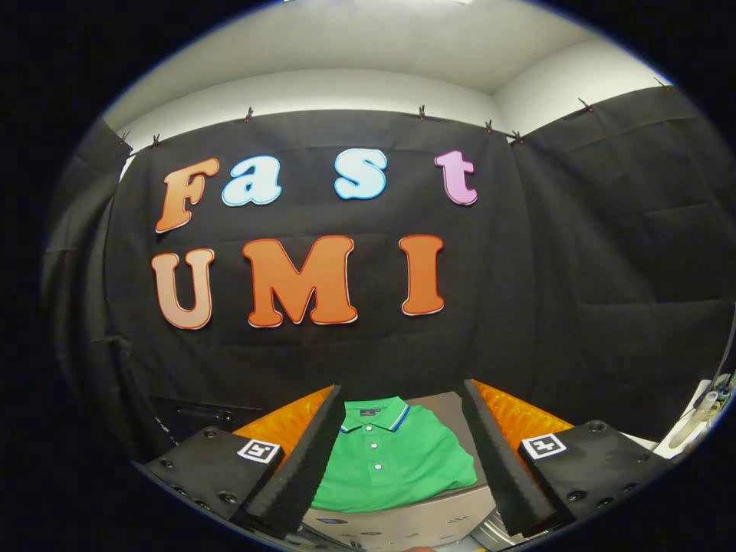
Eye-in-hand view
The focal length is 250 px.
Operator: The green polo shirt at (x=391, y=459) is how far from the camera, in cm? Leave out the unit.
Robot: 28.1
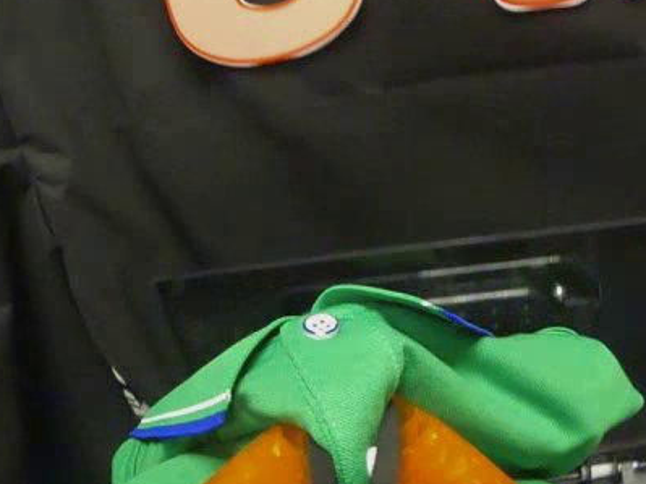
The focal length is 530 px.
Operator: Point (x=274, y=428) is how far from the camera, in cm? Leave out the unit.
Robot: 13.0
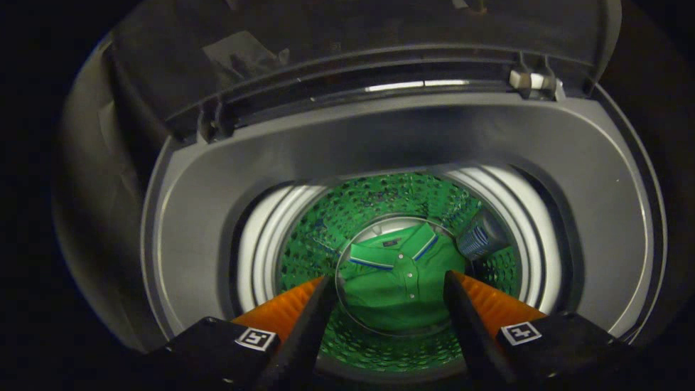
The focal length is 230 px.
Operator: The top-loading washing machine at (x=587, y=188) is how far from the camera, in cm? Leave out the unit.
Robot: 8.9
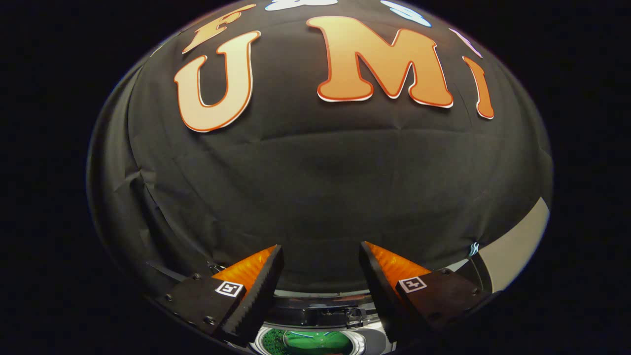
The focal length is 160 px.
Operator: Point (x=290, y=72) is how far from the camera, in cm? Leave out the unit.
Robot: 27.3
